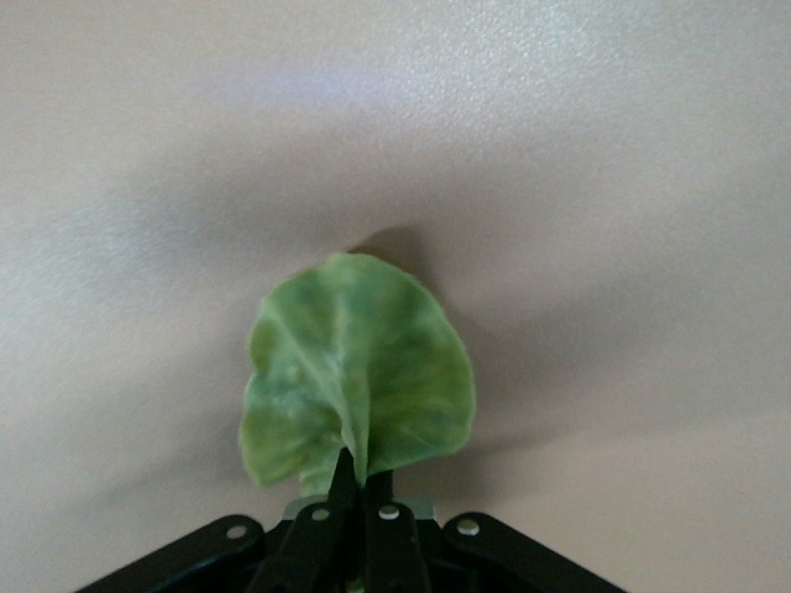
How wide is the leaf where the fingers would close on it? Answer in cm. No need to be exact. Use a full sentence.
In reality, the leaf is 7cm wide.

